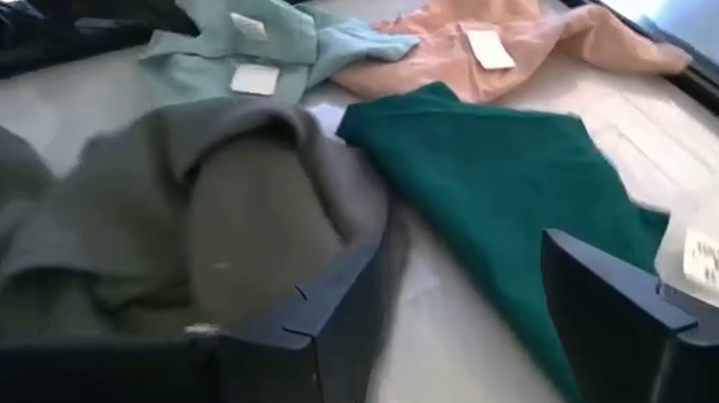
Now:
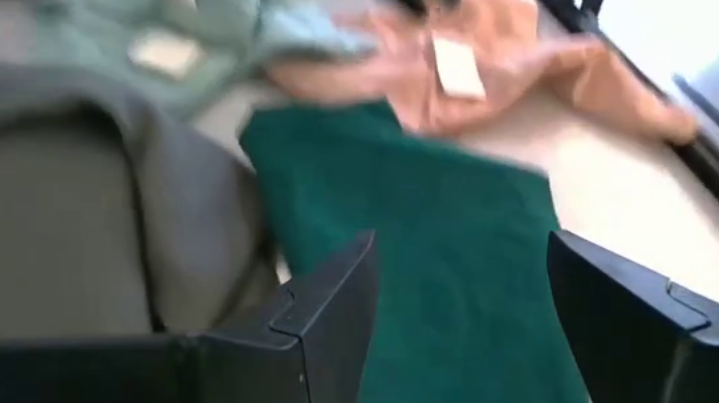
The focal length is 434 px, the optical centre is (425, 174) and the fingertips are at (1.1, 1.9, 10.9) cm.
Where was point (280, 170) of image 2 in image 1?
[390, 146]
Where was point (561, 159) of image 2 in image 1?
[587, 104]
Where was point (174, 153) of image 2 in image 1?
[325, 145]
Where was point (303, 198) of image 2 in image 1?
[413, 164]
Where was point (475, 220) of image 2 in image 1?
[541, 158]
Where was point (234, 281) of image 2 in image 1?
[382, 233]
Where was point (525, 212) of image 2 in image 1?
[575, 146]
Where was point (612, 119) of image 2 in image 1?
[618, 66]
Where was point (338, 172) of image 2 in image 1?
[431, 142]
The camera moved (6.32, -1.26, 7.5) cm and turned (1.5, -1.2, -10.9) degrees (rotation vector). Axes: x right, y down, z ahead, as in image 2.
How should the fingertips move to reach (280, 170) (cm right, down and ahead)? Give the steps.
In image 1: (390, 146)
Lens distortion: small
Corrected for the turn = (390, 146) rotated by (-1.5, 1.2, 10.9) degrees = (404, 152)
Parallax in x = 404 - 280 = 124 px
Pixels from centre = 404 - 425 = -21 px
Depth = (focal length * move right - pixels from centre * move ahead) / parallax = (434 * 6.32 - (-21) * 7.5) / 124 = (2742.88 - (-157.5)) / 124 = 2900.38 / 124 = 23.4 cm
Right of the camera = (x - centre x) * depth / focal length = (280 - 425) * 23.4 / 434 = -7.8 cm
Down from the camera = (y - centre y) * depth / focal length = (170 - 174) * 23.4 / 434 = -0.2 cm
Offset = (right, down, depth) - fingertips = (-7.8, -0.2, 23.4) - (1.1, 1.9, 10.9) = (-8.9, -2.1, 12.5) cm
Between the fingers? no
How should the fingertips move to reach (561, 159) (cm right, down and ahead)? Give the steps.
In image 1: (587, 104)
Lens distortion: small
Corrected for the turn = (587, 104) rotated by (-1.5, 1.2, 10.9) degrees = (606, 148)
Parallax in x = 606 - 561 = 45 px
Pixels from centre = 606 - 425 = 181 px
Depth = (focal length * move right - pixels from centre * move ahead) / parallax = (434 * 6.32 - 181 * 7.5) / 45 = (2742.88 - 1357.5) / 45 = 1385.38 / 45 = 30.8 cm
Right of the camera = (x - centre x) * depth / focal length = (561 - 425) * 30.8 / 434 = 9.7 cm
Down from the camera = (y - centre y) * depth / focal length = (159 - 174) * 30.8 / 434 = -1.1 cm
Offset = (right, down, depth) - fingertips = (9.7, -1.1, 30.8) - (1.1, 1.9, 10.9) = (8.6, -3.0, 19.9) cm
Between the fingers? no
